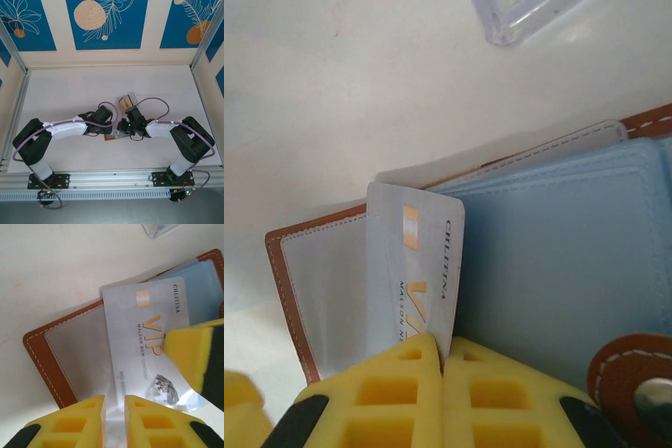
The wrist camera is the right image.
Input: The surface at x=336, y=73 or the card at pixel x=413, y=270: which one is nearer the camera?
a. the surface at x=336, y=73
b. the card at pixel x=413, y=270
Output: b. the card at pixel x=413, y=270
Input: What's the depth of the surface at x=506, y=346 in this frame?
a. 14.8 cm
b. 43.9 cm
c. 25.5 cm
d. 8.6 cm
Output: d. 8.6 cm
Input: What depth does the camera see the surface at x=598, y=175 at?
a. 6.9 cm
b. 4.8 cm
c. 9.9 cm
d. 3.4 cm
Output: a. 6.9 cm
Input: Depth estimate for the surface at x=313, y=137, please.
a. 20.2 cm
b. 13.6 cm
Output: b. 13.6 cm
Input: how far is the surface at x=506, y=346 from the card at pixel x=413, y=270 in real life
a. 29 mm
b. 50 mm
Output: a. 29 mm
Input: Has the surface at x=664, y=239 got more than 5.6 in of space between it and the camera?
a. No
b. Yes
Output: a. No
